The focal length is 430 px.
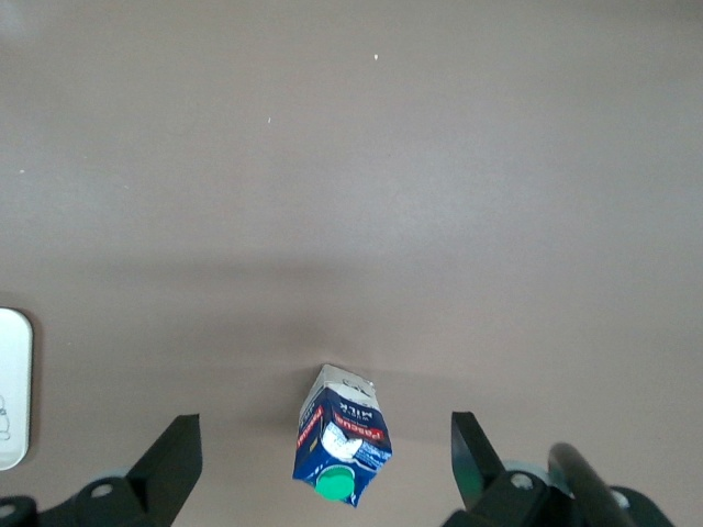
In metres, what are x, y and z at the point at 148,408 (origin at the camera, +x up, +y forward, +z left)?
(-0.193, 0.568, 0.276)

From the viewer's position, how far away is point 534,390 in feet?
1.860

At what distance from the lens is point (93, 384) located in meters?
0.565

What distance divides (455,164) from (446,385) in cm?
29.1

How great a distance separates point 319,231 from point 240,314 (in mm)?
151

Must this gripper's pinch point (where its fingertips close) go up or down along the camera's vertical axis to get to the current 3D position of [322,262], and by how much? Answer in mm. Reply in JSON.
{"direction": "up", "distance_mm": 63}

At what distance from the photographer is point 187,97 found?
533 mm

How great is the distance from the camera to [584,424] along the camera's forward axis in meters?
0.571

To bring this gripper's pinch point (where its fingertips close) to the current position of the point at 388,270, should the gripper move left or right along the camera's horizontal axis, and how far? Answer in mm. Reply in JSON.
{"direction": "right", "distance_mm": 55}

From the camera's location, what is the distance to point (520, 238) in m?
0.549

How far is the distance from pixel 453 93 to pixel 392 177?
0.129 m

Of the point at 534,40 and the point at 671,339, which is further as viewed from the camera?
the point at 671,339

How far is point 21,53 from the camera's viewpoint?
528 millimetres

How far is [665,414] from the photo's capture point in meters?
0.570

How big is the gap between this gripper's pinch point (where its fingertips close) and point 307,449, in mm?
262

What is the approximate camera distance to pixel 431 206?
54.6cm

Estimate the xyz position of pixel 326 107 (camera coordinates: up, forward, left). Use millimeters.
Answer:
(199, 534, 35)

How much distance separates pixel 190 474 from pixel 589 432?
1.946 ft

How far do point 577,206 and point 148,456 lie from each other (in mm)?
564

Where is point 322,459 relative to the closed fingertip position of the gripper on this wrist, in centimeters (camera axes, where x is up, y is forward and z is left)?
(-11.0, 20.5, 1.7)

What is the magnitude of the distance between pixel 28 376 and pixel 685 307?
876 mm

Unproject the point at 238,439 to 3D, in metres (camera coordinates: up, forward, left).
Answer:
(-0.236, 0.572, 0.156)

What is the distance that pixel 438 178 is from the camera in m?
0.542

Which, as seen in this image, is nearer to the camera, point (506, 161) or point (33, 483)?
point (506, 161)
